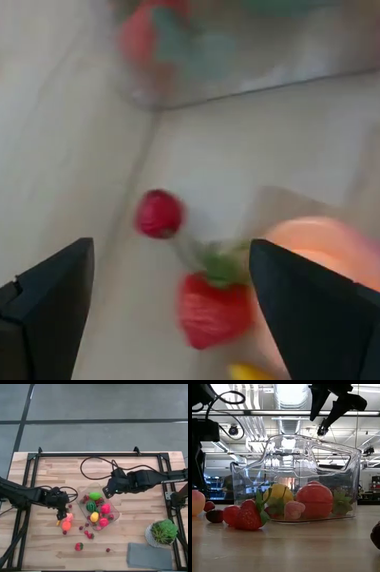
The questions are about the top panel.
- the strawberry at (208,310) depth from viewpoint: 5 inches
- sideways move to the peach-coloured fruit at (320,254): right by 2 inches
- the strawberry at (208,310) lateral side: right
